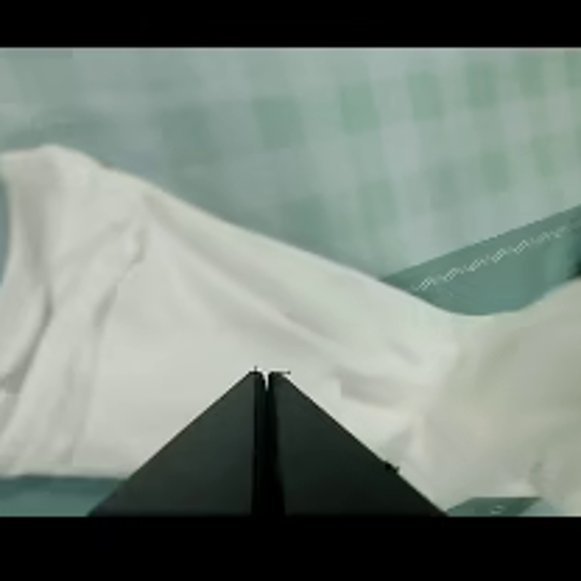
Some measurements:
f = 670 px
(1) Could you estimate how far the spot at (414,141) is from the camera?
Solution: 557 mm
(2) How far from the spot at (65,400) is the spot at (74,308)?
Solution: 55 mm
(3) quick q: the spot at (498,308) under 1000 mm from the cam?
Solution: yes
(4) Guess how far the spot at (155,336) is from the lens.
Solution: 428 mm
